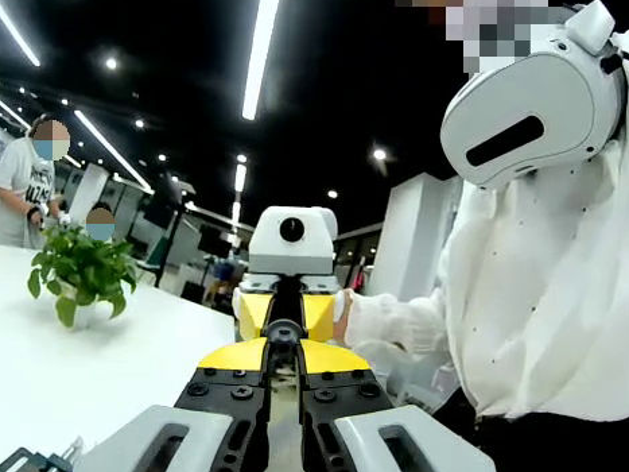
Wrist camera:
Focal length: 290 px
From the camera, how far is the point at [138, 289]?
55.1 in from the camera.

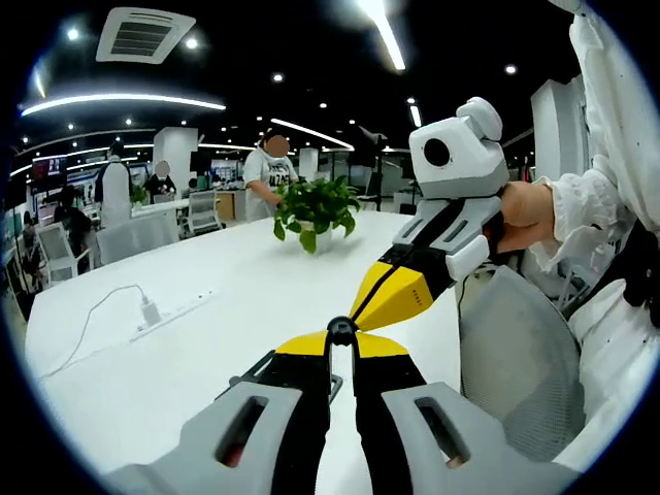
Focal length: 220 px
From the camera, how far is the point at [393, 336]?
15.6 in from the camera.

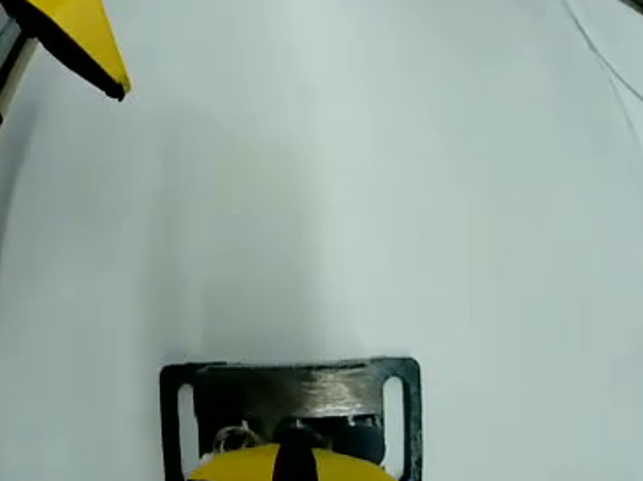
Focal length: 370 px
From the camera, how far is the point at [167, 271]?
7.7 in from the camera.

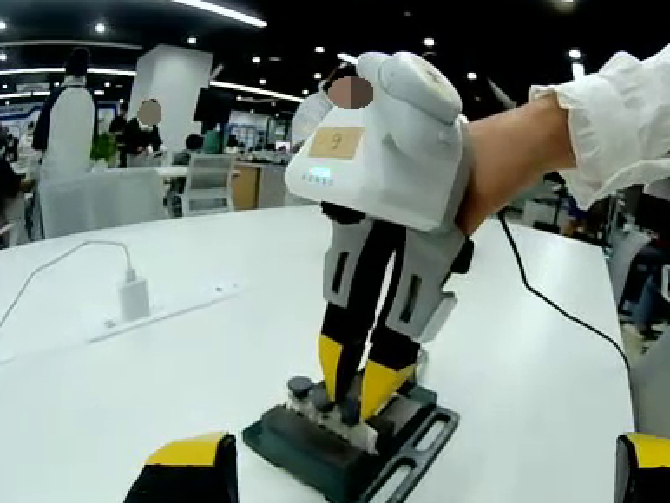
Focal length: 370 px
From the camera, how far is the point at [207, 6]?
132.5 in from the camera.

